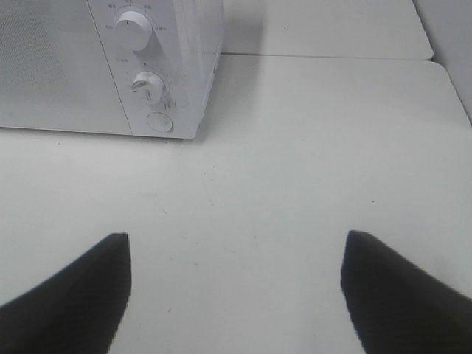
### Suppose you drive the end effector forward by 70 cm. Would you still come up short of the microwave at x=107, y=66? Return a boolean.
false

### Give the horizontal offset in the image from the fingertips to the microwave at x=107, y=66. No need to be exact.
left by 15 cm

### in the cam frame, jaws up or down toward the microwave at x=107, y=66
up

### Please estimate how far the round button at x=159, y=122 lies ahead of the gripper tips along its pointing axis. No need to be exact.
39 cm

### How far laterally do the gripper fingers have to travel to be aligned with the round button at x=159, y=122? No need to be exact.
left by 10 cm

